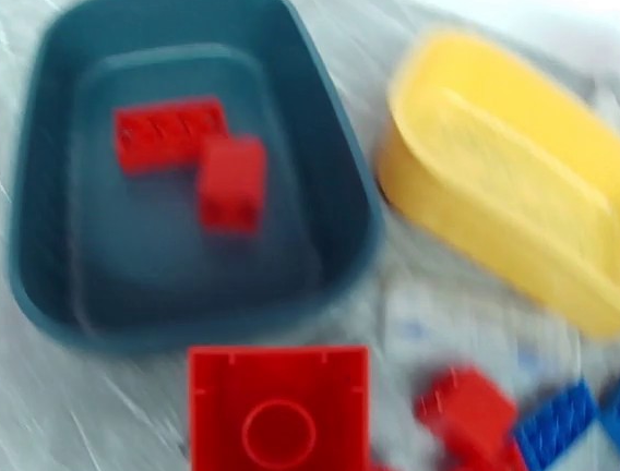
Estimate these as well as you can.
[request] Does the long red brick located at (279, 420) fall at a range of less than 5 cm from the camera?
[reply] Nope
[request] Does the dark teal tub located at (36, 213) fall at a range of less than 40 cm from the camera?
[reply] Yep
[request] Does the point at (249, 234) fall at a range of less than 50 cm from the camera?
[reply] Yep
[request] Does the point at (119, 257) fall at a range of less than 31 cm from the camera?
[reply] Yep
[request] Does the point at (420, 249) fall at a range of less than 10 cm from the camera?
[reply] Nope
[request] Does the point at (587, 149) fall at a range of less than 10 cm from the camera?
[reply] Nope
